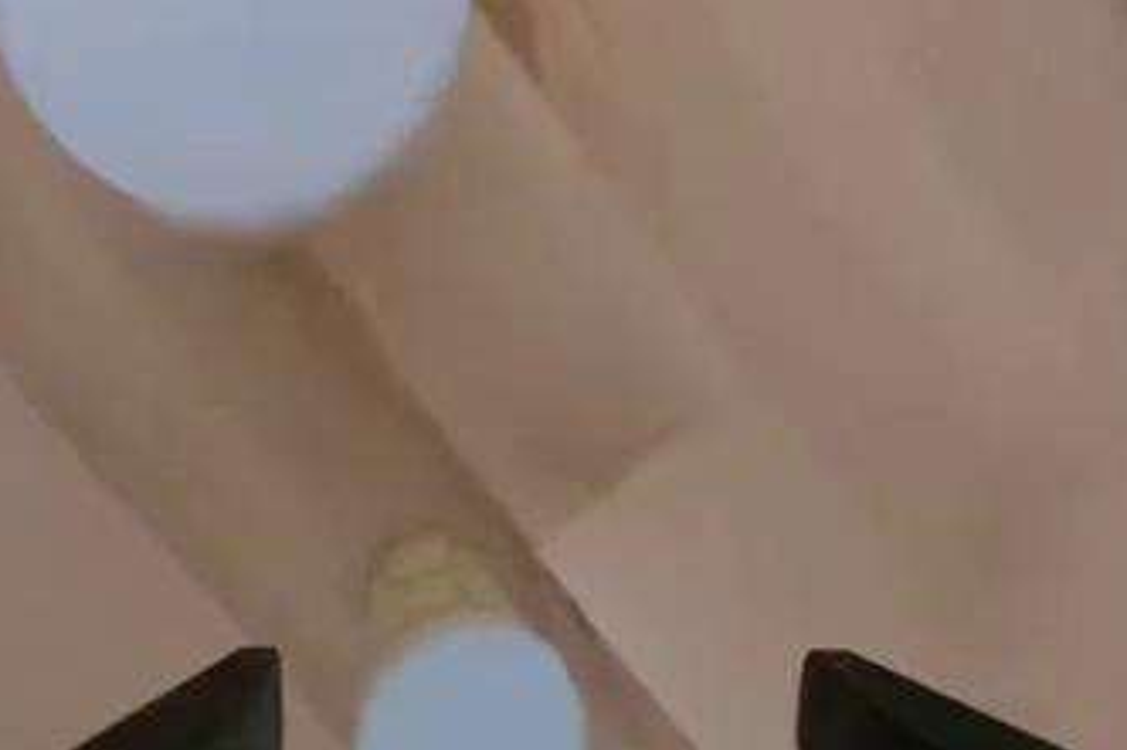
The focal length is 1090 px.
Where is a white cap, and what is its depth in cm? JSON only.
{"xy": [229, 18], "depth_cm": 9.5}
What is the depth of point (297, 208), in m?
0.099
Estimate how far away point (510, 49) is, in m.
0.161
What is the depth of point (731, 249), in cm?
17.0
